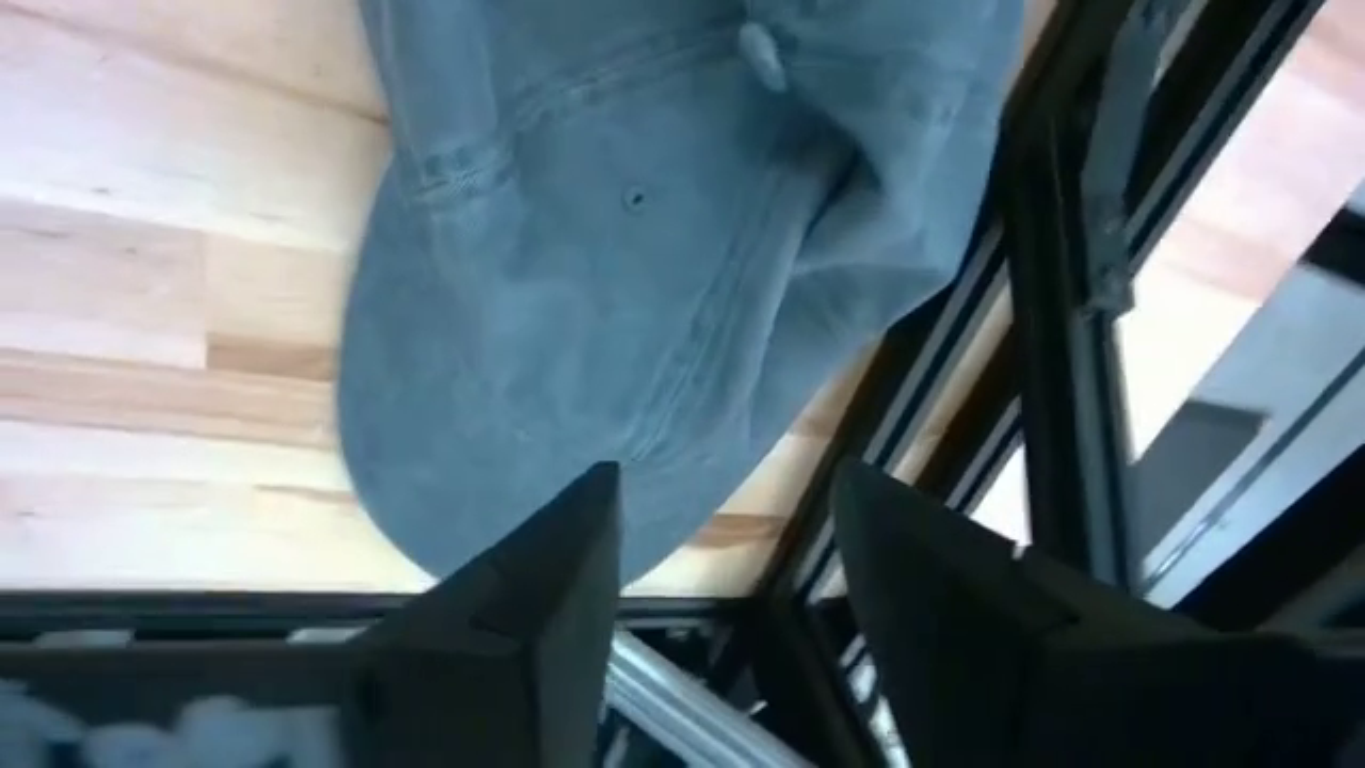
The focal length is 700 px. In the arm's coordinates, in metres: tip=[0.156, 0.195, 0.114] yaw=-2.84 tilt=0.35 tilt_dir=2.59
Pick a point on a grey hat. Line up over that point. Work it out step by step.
Grey hat: at (643, 257)
Where the gripper would land: (634, 239)
Offset right in the picture ≈ 0.003 m
Offset up in the picture ≈ -0.005 m
Picture right, in the arm's axes = (cos(yaw), sin(yaw)) = (cos(-2.84), sin(-2.84)) = (-0.955, -0.297)
Picture up, in the arm's axes = (-sin(yaw), cos(yaw)) = (0.297, -0.955)
Move = offset right * picture right + offset up * picture up = 0.003 * (-0.955, -0.297) + (-0.005) * (0.297, -0.955) = (-0.004, 0.004) m
Target = tip + move = (0.156, 0.195) + (-0.004, 0.004) = (0.152, 0.199) m
Distance to move = sqrt((-0.004)^2 + 0.004^2) = 0.006 m
Lined up before moving (within 0.02 m)? 0.006 < 0.02, so yes
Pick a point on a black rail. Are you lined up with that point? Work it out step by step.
Black rail: at (1067, 321)
Where the gripper would land: (634, 239)
Offset right in the picture ≈ 0.145 m
Offset up in the picture ≈ -0.040 m
Picture right, in the arm's axes = (cos(yaw), sin(yaw)) = (cos(-2.84), sin(-2.84)) = (-0.955, -0.297)
Picture up, in the arm's axes = (-sin(yaw), cos(yaw)) = (0.297, -0.955)
Move = offset right * picture right + offset up * picture up = 0.145 * (-0.955, -0.297) + (-0.040) * (0.297, -0.955) = (-0.150, -0.005) m
Target = tip + move = (0.156, 0.195) + (-0.150, -0.005) = (0.006, 0.190) m
Distance to move = sqrt((-0.150)^2 + (-0.005)^2) = 0.150 m
Lined up (within 0.02 m)? 0.150 >= 0.02, so no
